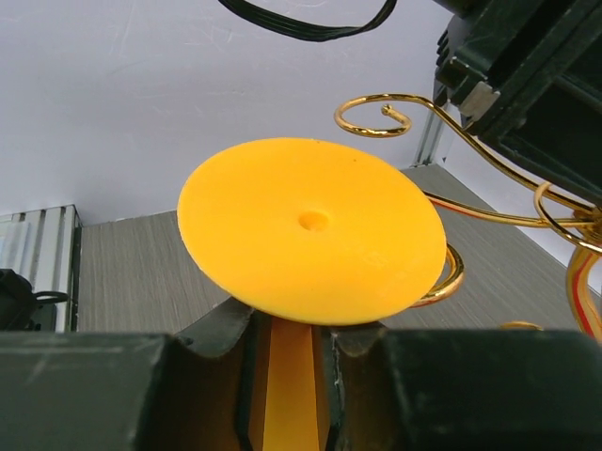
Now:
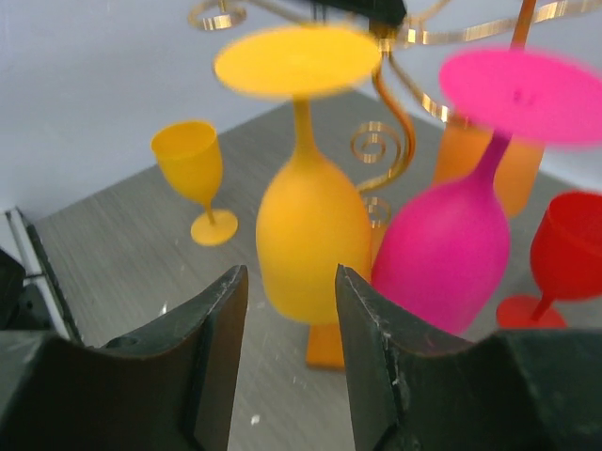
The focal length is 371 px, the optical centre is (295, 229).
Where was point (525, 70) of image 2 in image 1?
out of view
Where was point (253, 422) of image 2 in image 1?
out of view
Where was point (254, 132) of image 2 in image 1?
hidden
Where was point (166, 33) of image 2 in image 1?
[279, 75]
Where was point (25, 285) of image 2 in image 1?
[44, 300]
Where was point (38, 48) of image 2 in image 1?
[147, 60]
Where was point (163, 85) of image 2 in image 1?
[257, 124]
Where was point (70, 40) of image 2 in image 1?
[180, 60]
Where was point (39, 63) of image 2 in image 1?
[143, 75]
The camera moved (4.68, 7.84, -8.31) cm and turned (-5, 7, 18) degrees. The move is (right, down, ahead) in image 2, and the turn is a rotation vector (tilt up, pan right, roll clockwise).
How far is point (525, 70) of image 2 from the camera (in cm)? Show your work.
Same point in image 1: out of view, so can't triangulate
Depth by eye ≈ 16.8 cm
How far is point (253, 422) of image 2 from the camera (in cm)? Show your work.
Same point in image 1: out of view, so can't triangulate
Depth by eye ≈ 38.1 cm
